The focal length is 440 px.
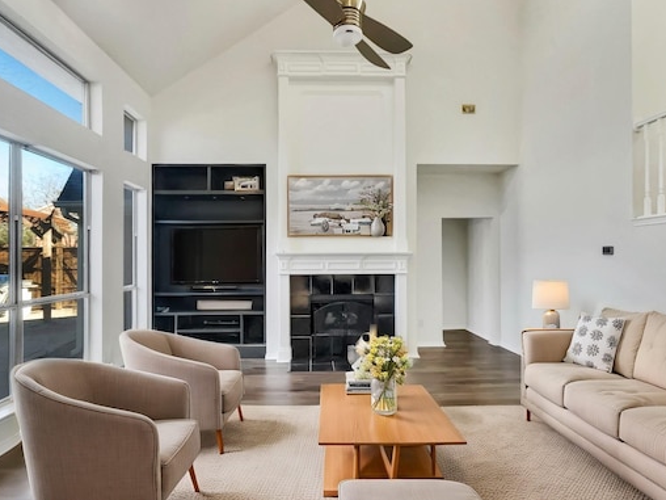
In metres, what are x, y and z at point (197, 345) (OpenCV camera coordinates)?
(-1.11, 0.79, 3.58)

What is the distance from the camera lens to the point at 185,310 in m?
6.14

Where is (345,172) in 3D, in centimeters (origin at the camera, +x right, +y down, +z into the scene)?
(17, -104, 605)

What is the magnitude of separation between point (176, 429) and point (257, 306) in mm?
3923

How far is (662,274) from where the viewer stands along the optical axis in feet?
11.9

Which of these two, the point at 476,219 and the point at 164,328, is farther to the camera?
the point at 476,219

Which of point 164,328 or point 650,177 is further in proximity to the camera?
point 164,328

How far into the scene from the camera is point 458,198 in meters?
7.05

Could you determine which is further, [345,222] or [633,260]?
[345,222]

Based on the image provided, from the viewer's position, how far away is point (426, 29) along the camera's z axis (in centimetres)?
637

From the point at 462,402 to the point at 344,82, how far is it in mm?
4307

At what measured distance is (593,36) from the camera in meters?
4.71

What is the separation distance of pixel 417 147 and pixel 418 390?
400cm

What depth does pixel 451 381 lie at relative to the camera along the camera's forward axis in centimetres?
482

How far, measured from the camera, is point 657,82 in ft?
13.6

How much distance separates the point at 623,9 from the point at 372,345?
4.08 meters

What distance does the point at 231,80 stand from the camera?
6.19m

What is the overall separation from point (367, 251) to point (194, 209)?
8.29 ft

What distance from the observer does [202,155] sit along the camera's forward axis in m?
6.16

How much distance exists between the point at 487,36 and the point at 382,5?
1541 mm

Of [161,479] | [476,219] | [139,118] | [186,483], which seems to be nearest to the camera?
[161,479]

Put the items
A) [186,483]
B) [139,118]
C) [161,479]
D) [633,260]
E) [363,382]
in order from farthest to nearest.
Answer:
[139,118] > [633,260] > [363,382] > [186,483] > [161,479]

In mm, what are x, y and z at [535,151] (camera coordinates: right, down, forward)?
(2642, -1277, 5868)
